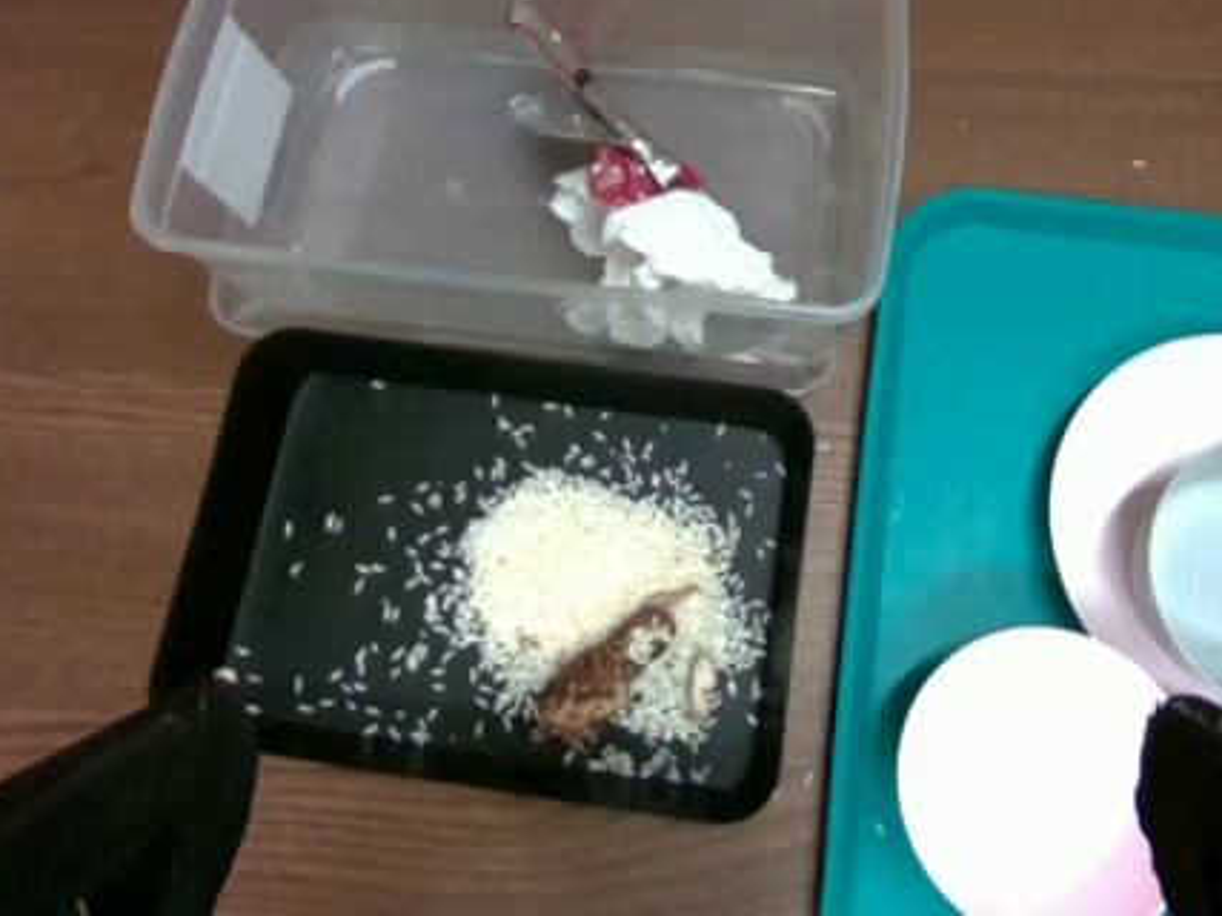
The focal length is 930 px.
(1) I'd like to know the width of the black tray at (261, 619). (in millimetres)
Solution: 191 millimetres.
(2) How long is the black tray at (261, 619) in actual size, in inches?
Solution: 10.6 inches.
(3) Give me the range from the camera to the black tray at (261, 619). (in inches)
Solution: 17.0 inches.
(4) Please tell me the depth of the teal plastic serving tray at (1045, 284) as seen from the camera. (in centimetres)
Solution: 47.4 centimetres.
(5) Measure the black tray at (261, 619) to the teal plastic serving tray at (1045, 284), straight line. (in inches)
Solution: 16.4 inches.
